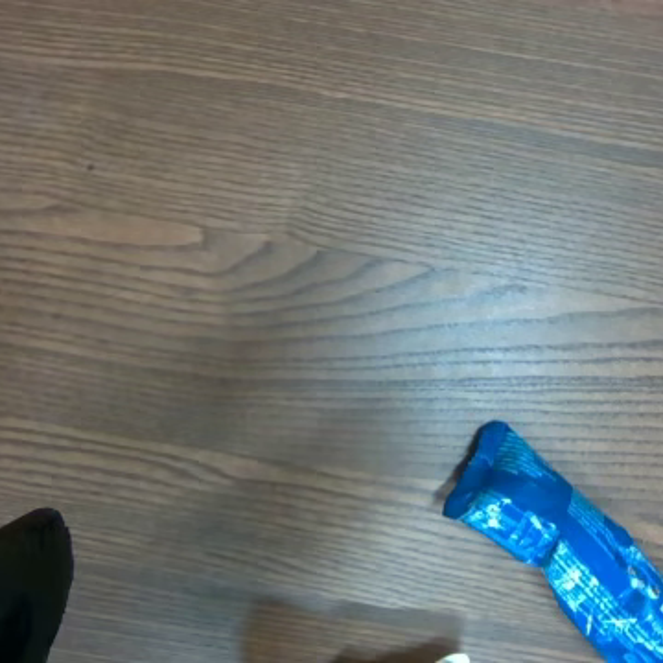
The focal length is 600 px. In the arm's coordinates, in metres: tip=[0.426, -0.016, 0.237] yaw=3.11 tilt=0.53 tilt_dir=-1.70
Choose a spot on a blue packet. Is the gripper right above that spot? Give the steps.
Blue packet: at (512, 498)
Where the gripper would land: (351, 425)
Error right in the image ~ 0.083 m
Error up in the image ~ -0.034 m
Image right, in the arm's axes = (cos(yaw), sin(yaw)) = (cos(3.11), sin(3.11)) = (-1.000, 0.032)
Image up, in the arm's axes = (-sin(yaw), cos(yaw)) = (-0.032, -1.000)
Move = error right * image right + error up * image up = 0.083 * (-1.000, 0.032) + (-0.034) * (-0.032, -1.000) = (-0.082, 0.037) m
Target = tip + move = (0.426, -0.016) + (-0.082, 0.037) = (0.344, 0.021) m
Length of the move = sqrt((-0.082)**2 + 0.037**2) = 0.090 m
Lined up (within 0.02 m)? 0.090 >= 0.02, so no
